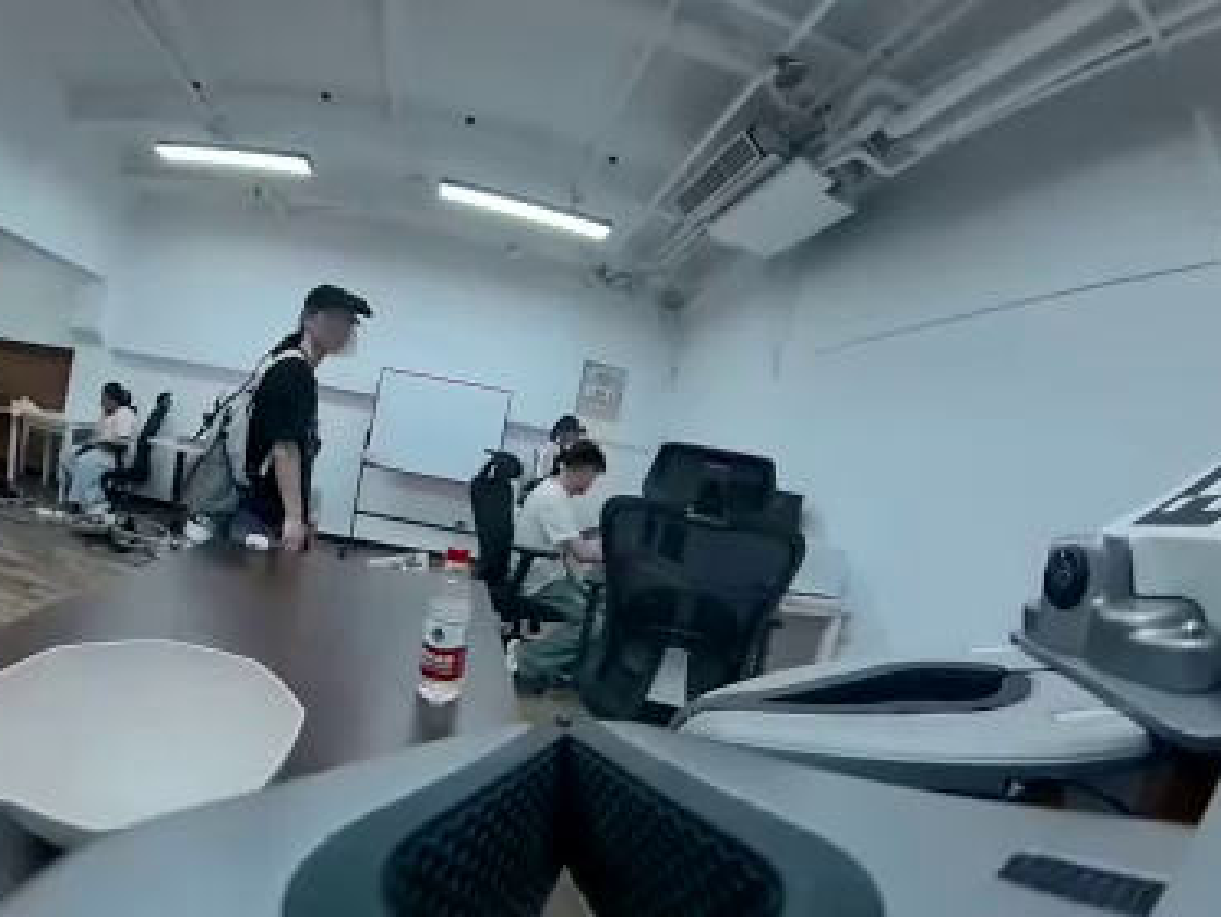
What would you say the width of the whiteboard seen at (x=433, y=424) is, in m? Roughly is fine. around 1.34 meters
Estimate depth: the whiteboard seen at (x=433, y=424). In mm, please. around 4924 millimeters
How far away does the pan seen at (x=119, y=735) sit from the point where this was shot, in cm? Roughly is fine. around 41 centimeters
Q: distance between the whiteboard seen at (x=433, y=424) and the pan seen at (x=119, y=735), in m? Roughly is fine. around 4.67 meters
